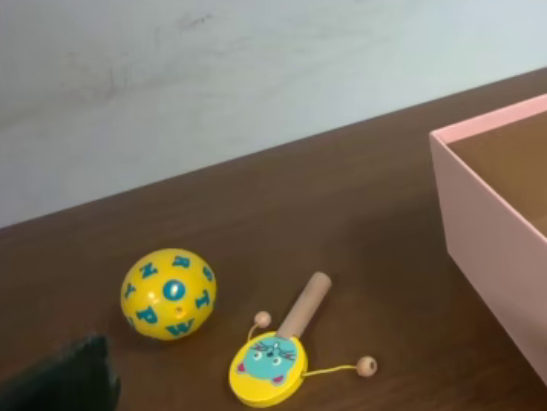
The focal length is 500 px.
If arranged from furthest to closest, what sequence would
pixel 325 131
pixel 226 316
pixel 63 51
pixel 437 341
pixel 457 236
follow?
pixel 325 131, pixel 63 51, pixel 226 316, pixel 457 236, pixel 437 341

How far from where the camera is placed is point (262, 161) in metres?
0.60

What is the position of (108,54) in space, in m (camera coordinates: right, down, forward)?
(-0.177, -0.165, 0.570)

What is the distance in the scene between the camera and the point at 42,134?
610 millimetres

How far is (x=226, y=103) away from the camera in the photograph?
60.1 cm

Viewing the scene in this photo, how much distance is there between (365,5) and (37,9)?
0.35m

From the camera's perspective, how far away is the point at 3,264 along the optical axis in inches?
22.75

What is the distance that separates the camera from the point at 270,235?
46.4 cm

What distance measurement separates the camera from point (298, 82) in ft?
1.94

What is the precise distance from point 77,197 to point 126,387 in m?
0.34

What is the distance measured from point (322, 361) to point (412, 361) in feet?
0.19

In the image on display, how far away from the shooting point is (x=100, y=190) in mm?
647

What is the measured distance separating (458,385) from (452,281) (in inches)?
3.39

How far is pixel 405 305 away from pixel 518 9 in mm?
436

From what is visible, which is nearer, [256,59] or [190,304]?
[190,304]

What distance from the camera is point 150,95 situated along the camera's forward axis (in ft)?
1.95

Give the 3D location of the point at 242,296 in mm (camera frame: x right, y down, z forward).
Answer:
(-22, 71, 402)

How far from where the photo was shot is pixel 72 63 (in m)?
0.57

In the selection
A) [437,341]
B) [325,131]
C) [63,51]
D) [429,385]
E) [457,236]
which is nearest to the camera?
[429,385]

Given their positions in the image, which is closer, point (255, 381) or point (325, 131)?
point (255, 381)

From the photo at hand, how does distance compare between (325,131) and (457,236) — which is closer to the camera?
(457,236)

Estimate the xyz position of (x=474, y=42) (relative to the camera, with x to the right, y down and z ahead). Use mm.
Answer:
(248, -202, 576)

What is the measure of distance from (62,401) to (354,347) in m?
0.26
